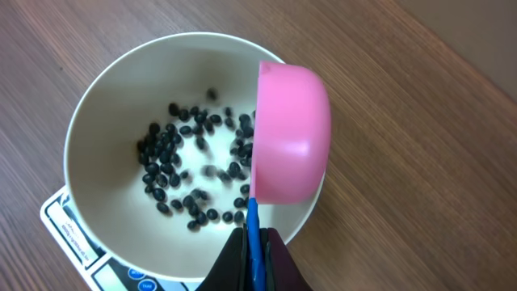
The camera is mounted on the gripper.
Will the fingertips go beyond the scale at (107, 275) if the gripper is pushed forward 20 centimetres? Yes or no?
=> Yes.
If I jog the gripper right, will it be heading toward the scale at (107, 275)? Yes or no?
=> No.
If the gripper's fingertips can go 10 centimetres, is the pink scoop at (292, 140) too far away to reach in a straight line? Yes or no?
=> No.
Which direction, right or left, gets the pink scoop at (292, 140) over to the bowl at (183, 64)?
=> left
